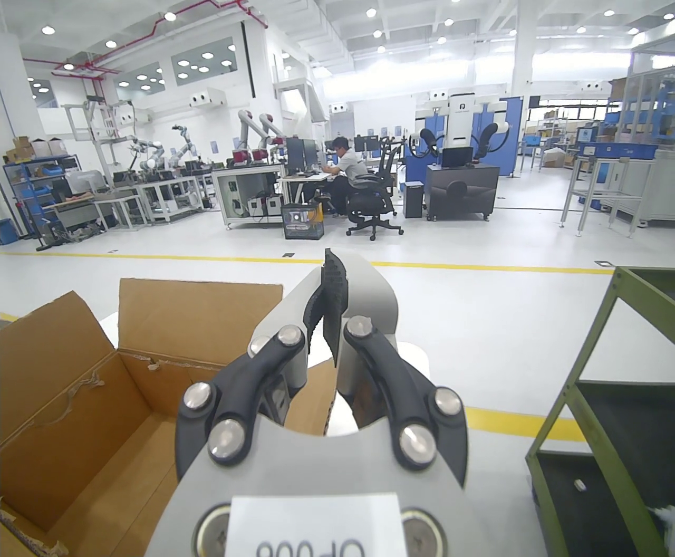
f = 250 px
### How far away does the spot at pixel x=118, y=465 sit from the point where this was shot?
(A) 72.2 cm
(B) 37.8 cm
(B) 37.8 cm

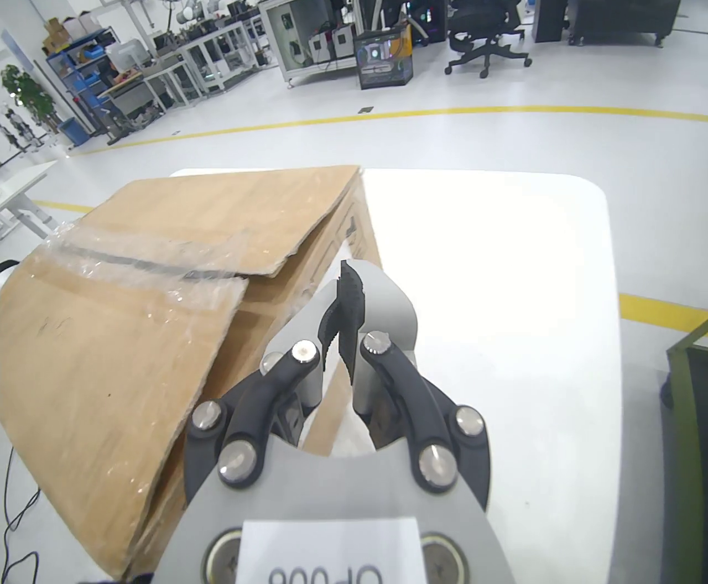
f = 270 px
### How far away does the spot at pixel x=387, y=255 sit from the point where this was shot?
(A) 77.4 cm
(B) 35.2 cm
(B) 35.2 cm

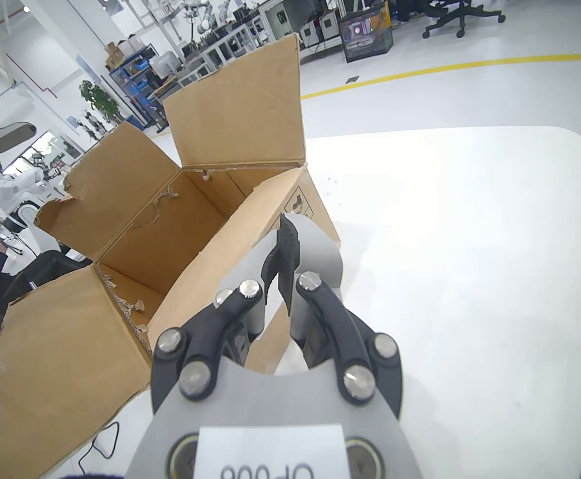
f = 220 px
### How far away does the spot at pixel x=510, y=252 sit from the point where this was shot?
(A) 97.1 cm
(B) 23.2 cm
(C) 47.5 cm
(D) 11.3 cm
(B) 23.2 cm

